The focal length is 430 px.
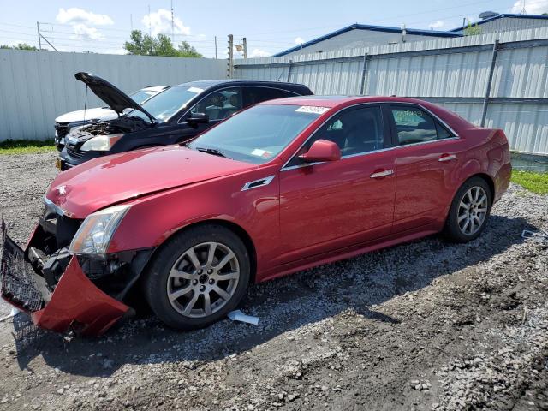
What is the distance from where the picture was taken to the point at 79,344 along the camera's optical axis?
2.95 m

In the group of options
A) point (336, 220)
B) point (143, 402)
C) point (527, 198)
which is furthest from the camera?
point (527, 198)

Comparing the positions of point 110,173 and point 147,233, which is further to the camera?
point 110,173

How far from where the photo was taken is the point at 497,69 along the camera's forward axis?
8539 millimetres

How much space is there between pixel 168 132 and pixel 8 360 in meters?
3.99

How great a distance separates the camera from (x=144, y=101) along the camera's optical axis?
768 cm

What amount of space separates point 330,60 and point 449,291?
30.9 feet

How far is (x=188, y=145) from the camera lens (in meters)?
4.29

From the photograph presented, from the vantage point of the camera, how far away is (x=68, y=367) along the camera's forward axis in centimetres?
273

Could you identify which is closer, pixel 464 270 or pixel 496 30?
pixel 464 270

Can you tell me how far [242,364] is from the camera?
2.78 metres

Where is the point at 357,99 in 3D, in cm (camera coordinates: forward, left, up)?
(404, -79, 100)

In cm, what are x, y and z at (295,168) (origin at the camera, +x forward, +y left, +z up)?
(344, -18, 30)

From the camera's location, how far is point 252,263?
3389mm

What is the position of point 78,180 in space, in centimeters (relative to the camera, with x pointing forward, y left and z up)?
(346, 158, 20)

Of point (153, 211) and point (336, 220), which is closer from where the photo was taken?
point (153, 211)

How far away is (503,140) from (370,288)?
2.61m

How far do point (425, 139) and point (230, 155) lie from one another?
2024mm

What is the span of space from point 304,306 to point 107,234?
1634mm

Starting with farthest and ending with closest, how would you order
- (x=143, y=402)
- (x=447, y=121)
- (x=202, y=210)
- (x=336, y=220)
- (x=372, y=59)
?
(x=372, y=59), (x=447, y=121), (x=336, y=220), (x=202, y=210), (x=143, y=402)

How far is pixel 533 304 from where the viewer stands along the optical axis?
3.54 m

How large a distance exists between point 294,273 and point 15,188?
5605 mm

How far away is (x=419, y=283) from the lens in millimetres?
3914
